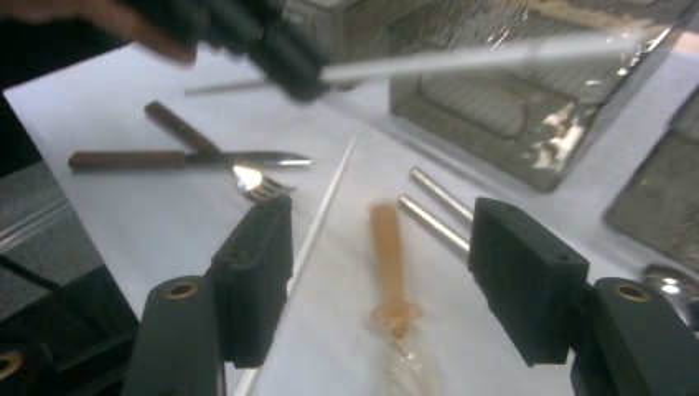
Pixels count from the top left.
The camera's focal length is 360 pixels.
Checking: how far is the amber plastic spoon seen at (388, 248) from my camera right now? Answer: Roughly 8.6 inches.
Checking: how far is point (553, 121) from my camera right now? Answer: Roughly 8.3 inches.
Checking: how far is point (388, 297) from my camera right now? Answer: Roughly 7.8 inches.
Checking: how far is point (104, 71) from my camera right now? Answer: Roughly 15.6 inches.
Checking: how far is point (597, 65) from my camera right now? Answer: Roughly 13.4 inches.
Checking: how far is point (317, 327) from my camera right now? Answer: Roughly 8.0 inches.
